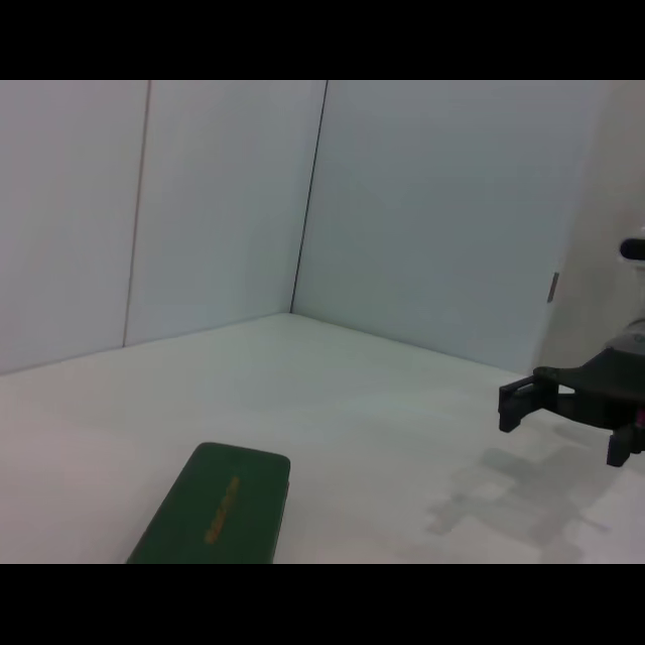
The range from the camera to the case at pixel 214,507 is 37 cm.
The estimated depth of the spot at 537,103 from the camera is 81 cm.
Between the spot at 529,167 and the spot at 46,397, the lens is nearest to the spot at 46,397.
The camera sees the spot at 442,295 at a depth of 91 cm.
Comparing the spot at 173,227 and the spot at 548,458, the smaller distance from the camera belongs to the spot at 548,458.
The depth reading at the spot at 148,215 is 66 cm.
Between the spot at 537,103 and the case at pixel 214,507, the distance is 69 cm.
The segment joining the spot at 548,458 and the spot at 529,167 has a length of 42 cm.
